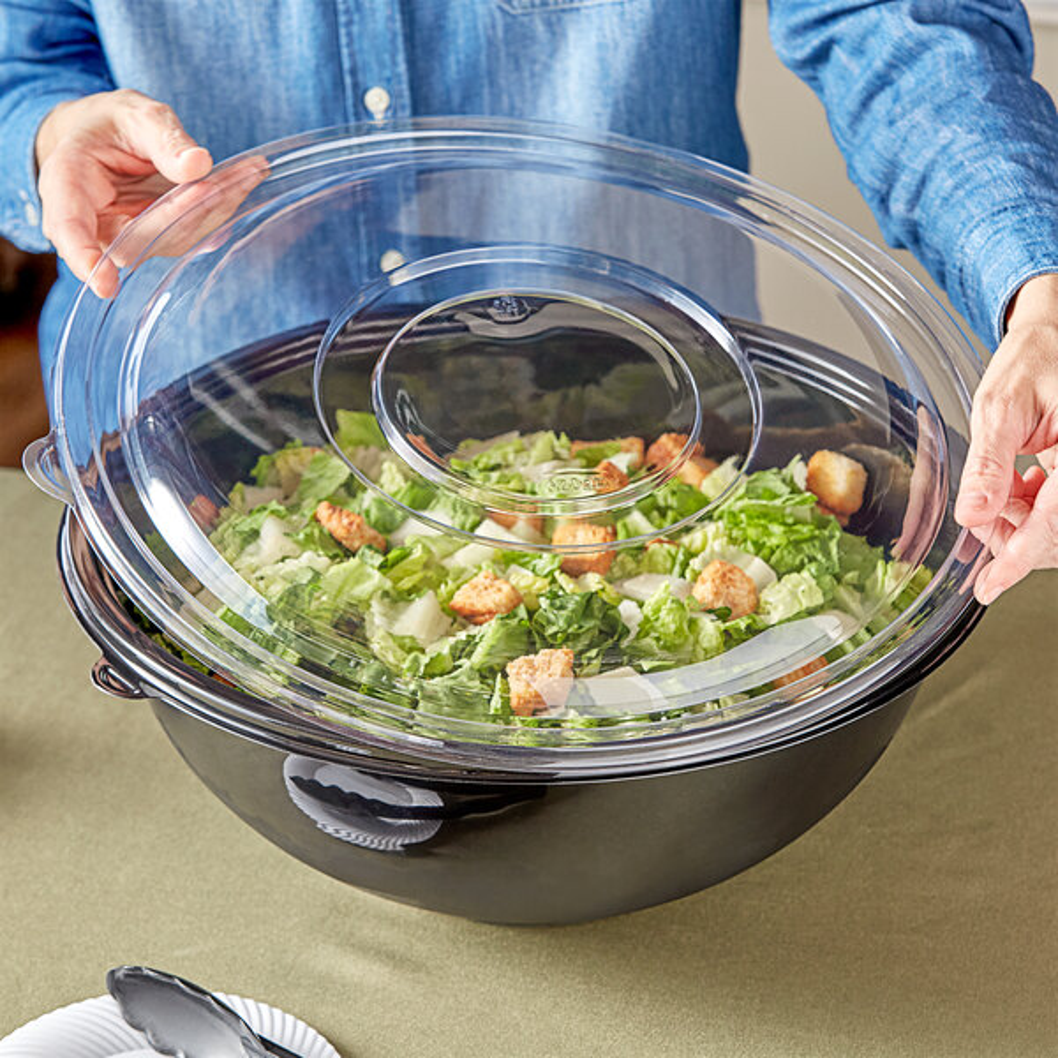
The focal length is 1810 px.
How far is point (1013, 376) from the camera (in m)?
0.760
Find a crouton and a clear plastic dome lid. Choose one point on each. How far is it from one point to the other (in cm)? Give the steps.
Crouton: pixel (485, 598), depth ≈ 74.0 cm
Clear plastic dome lid: pixel (517, 439), depth ≈ 80.9 cm
Gap across the image ≈ 6.9 cm
Depth gap = 80.9 - 74.0 = 6.9 cm
Distance = √(gap across the image² + depth gap²) = √(6.9² + 6.9²) = 9.8 cm
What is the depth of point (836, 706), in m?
0.702
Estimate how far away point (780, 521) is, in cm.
78.3
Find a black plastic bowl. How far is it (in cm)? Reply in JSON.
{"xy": [489, 806], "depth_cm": 70.0}
